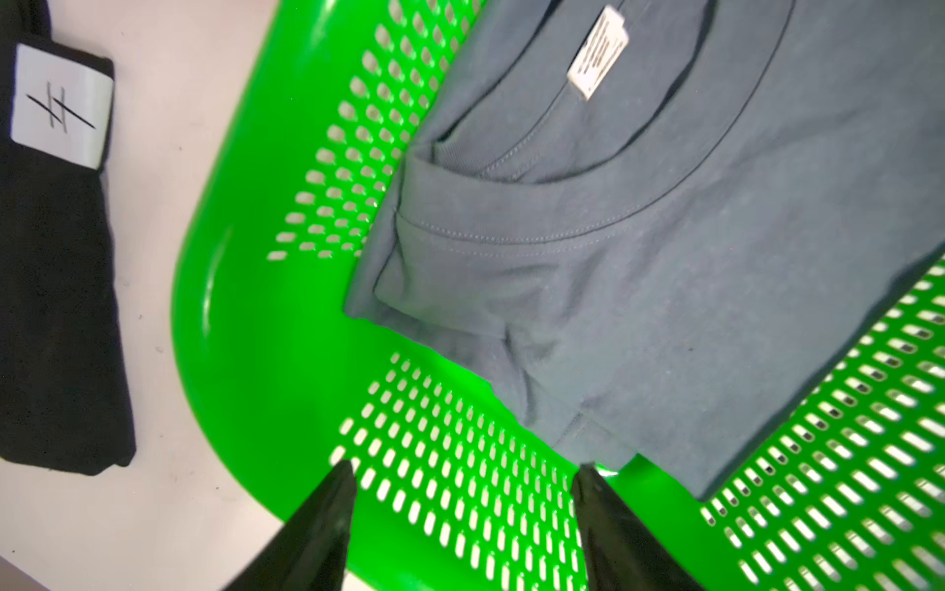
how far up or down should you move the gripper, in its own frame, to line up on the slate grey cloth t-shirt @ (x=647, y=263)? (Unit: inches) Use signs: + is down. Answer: -1.1
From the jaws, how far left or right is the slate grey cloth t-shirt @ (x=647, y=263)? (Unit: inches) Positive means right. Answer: 3.3
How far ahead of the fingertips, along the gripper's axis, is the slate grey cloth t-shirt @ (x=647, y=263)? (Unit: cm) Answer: 8.2
